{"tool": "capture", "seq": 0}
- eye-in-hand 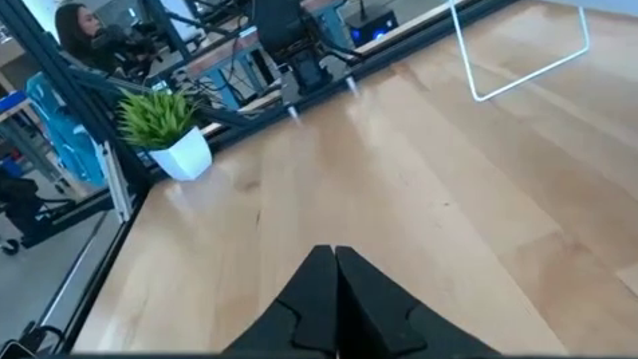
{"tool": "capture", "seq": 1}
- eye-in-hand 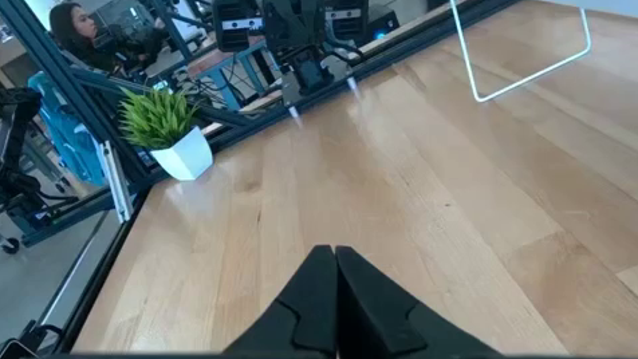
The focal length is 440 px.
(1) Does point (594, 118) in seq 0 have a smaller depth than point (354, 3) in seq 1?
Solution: Yes.
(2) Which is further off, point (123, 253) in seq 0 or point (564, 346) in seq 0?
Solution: Point (123, 253) in seq 0.
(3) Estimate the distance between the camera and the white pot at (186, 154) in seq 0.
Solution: 684 mm.
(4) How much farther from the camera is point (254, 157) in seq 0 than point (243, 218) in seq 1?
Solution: 150 mm.
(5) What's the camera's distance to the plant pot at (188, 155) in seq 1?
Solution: 685 mm.
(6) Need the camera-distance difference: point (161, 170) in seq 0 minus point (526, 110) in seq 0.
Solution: 338 mm.
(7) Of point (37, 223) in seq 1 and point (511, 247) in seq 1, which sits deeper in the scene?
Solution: Point (37, 223) in seq 1.
